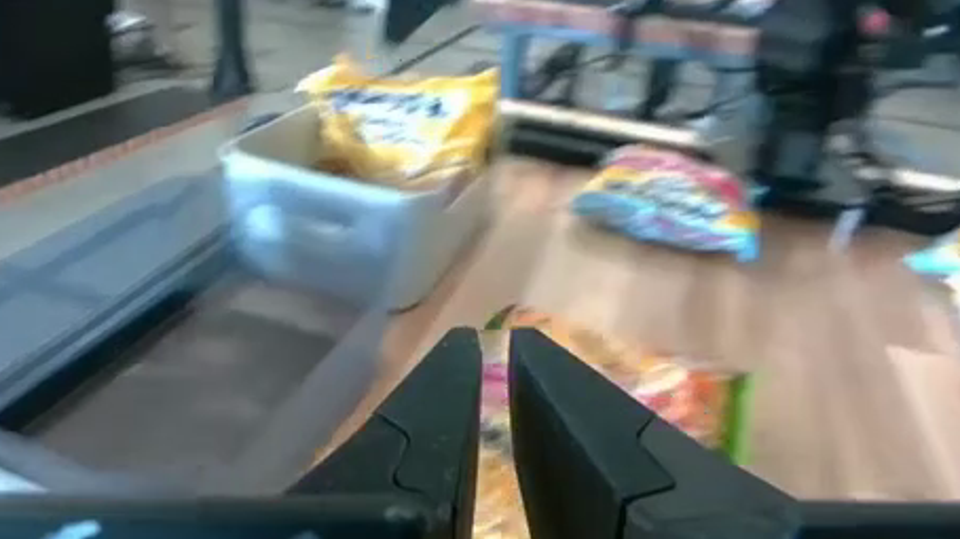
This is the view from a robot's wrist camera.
If a tag for the gripper must sit beside it facing the blue-edged packet at column 656, row 195, should it go on the gripper's left or right side?
Right
Which way, right or left in the camera's view, would the blue-edged packet at column 656, row 195 move if kicked on the side turned toward the yellow chicken packet at column 407, row 127?
Right
